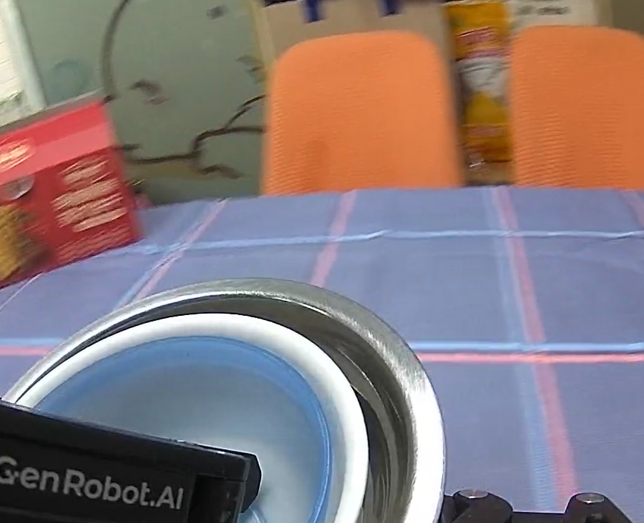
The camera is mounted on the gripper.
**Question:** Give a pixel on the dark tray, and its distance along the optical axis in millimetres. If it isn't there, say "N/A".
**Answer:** N/A

